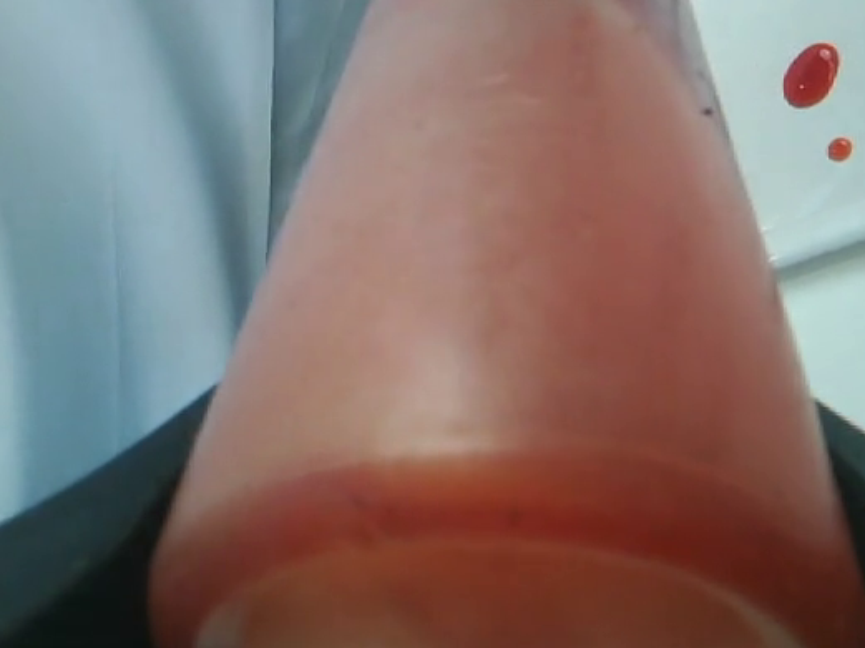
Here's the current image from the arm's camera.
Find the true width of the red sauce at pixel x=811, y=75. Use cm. 2.4 cm
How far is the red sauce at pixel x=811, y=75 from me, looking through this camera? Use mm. 397 mm
